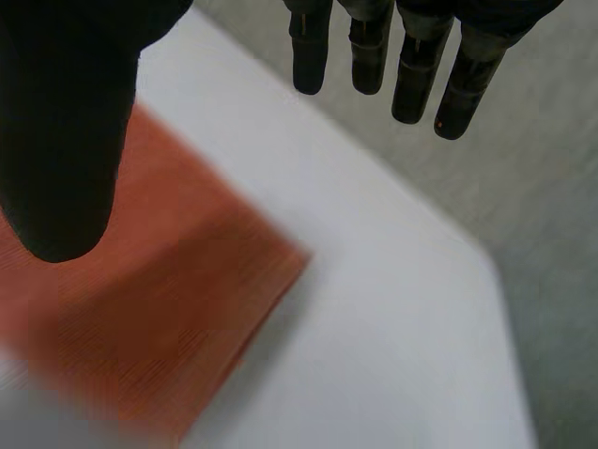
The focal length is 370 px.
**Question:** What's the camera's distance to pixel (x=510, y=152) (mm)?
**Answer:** about 550mm

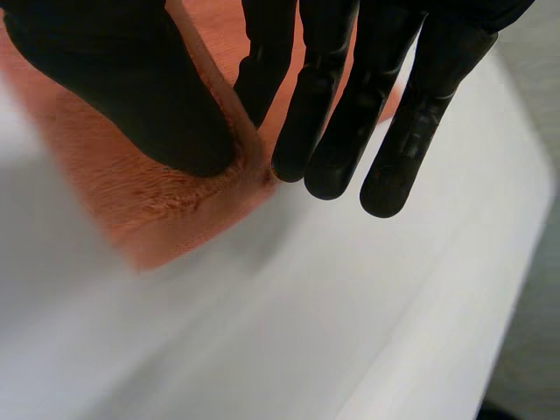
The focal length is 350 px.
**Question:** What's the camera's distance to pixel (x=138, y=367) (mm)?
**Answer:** about 162mm

